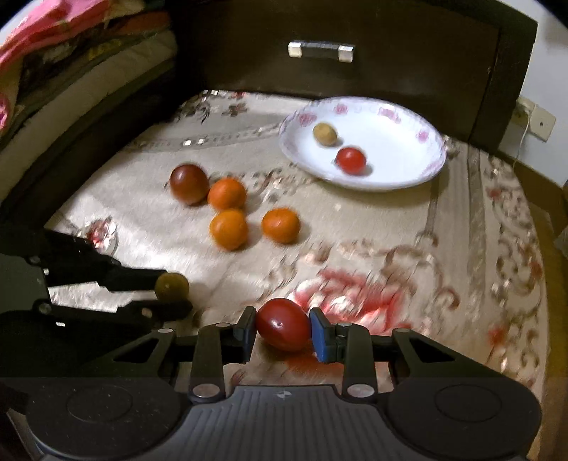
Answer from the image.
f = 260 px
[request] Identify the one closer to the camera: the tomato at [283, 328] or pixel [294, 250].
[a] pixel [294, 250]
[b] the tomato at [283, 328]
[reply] b
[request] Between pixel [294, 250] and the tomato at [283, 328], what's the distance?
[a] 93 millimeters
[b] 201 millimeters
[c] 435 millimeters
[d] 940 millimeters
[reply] a
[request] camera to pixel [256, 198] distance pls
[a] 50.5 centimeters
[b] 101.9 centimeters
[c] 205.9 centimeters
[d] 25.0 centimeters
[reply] d
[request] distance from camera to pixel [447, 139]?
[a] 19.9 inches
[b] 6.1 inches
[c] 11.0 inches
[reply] c
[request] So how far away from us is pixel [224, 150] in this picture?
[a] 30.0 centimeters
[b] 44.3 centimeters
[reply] a
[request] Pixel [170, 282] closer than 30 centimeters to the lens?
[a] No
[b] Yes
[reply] b
